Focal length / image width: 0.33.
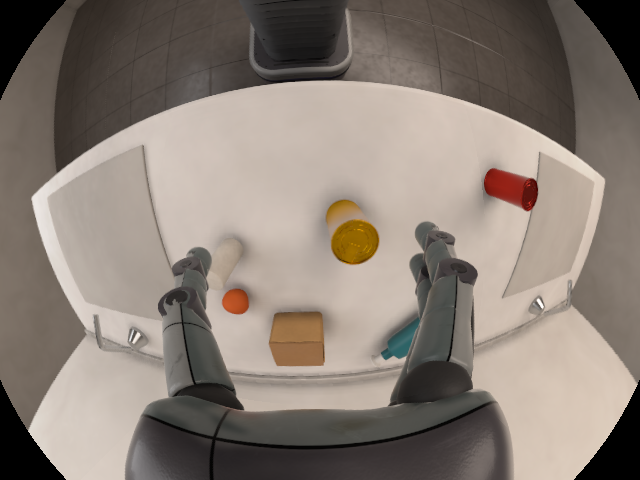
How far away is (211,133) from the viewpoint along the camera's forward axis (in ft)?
0.87

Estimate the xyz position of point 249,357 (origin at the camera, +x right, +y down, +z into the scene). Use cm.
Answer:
(-18.8, 31.3, 47.8)

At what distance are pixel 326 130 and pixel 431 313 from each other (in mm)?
286

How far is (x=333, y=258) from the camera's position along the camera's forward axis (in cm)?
36.1

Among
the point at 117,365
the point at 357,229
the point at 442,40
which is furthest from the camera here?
the point at 442,40

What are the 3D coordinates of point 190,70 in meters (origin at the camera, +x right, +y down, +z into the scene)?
(-0.795, -1.041, 0.816)

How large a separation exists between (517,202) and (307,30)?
74.2cm

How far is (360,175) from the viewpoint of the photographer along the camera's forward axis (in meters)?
0.30

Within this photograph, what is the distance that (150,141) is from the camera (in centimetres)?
25.7

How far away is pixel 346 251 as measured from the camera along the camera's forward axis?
0.804 feet

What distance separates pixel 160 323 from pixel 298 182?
53.3cm

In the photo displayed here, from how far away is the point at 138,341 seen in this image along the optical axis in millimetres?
430

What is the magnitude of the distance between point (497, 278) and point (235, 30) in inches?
66.77

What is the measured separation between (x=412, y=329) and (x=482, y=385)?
0.40m

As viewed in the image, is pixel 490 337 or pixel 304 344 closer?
pixel 304 344

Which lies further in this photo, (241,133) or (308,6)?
(308,6)

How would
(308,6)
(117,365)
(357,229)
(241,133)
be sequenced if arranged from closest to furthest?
(357,229), (241,133), (308,6), (117,365)

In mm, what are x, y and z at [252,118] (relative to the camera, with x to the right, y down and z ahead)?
(-99, -178, 262)

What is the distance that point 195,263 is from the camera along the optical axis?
0.10 metres

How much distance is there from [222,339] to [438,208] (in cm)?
56.0

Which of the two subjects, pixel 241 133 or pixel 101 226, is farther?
pixel 101 226

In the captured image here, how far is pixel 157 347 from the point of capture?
1.590ft

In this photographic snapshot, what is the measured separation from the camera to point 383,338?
0.46m
